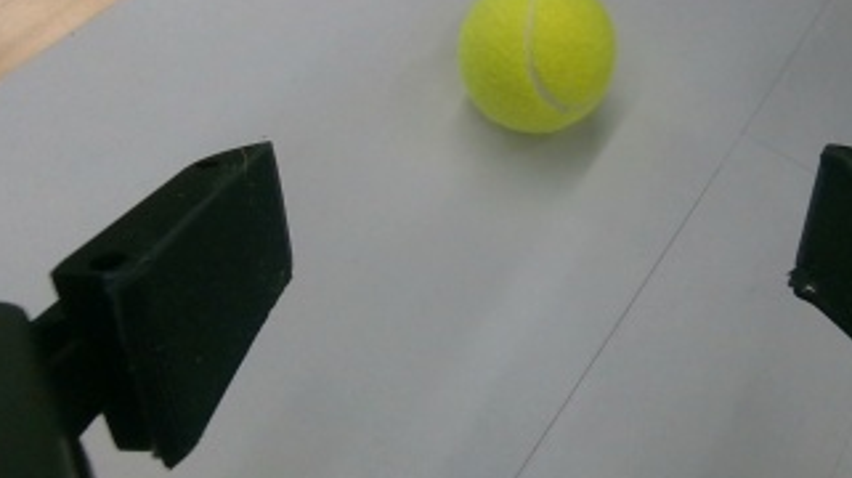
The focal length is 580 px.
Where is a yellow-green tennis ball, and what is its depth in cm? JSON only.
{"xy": [537, 30], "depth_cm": 21.5}
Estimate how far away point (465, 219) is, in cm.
24.6
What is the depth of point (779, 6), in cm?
31.3
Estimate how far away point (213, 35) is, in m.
0.287
